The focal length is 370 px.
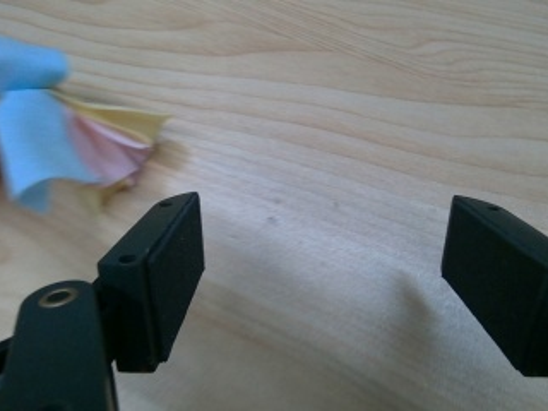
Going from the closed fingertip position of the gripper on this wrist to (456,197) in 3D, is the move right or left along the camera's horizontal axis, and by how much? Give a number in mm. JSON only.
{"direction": "right", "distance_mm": 31}

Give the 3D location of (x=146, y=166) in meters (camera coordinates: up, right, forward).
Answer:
(0.014, -0.046, 0.138)

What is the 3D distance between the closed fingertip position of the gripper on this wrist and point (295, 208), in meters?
0.018

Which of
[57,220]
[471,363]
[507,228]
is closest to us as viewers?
[507,228]

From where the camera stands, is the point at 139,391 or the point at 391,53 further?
the point at 391,53

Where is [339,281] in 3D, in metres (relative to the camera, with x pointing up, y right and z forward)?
(-0.024, 0.021, 0.115)

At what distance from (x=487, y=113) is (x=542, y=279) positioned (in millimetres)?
102

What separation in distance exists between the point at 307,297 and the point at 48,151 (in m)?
0.082

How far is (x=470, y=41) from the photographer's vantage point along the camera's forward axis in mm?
162

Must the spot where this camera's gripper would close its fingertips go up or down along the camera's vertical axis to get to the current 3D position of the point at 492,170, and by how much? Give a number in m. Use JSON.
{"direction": "up", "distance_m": 0.019}

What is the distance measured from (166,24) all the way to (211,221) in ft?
0.350

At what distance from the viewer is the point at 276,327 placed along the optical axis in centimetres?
10.9

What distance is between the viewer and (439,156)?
134 mm

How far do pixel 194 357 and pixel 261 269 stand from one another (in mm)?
31

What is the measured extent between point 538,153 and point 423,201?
5.1 cm

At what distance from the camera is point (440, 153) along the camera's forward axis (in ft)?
0.442

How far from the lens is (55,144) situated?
0.103m

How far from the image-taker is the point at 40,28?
179mm

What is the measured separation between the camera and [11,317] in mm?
115

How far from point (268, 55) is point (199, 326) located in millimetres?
115

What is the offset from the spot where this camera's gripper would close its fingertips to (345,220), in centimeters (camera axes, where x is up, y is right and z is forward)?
(0.2, 1.0, 1.2)

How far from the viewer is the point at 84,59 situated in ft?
0.548

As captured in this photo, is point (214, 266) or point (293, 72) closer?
point (214, 266)

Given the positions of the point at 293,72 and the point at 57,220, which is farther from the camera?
the point at 293,72

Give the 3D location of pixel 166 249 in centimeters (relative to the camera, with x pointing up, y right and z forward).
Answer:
(-0.8, -2.1, 7.3)

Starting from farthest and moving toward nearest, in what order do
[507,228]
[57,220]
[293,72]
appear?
[293,72] > [57,220] > [507,228]

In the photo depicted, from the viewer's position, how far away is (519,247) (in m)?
0.068
